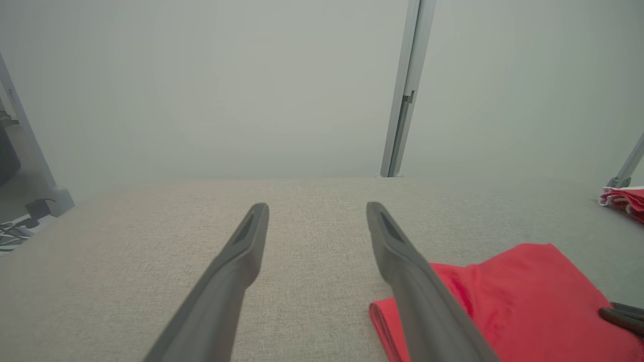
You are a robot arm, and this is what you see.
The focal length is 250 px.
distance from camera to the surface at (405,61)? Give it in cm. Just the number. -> 63.8
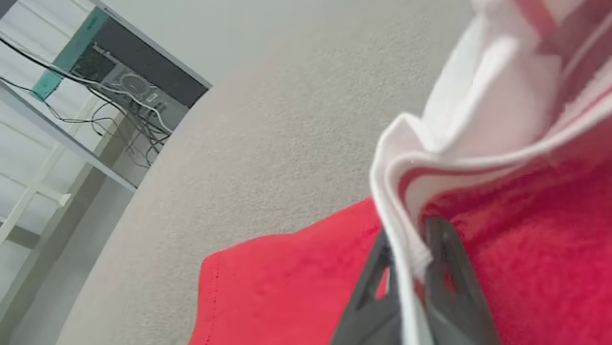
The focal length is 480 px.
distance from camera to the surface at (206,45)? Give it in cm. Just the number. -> 106.0
